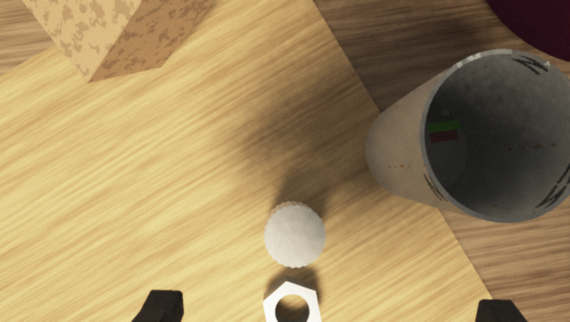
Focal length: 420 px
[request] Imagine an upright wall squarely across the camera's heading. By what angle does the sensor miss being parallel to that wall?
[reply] 88 degrees.
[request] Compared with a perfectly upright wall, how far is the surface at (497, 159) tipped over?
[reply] 2 degrees.
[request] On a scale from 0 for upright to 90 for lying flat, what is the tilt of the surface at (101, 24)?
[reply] 55 degrees.
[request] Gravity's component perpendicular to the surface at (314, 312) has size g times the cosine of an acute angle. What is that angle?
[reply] 0 degrees.
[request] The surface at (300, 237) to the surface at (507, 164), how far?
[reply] 7 cm.
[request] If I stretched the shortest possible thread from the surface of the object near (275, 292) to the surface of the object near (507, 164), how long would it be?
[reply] 5 cm.
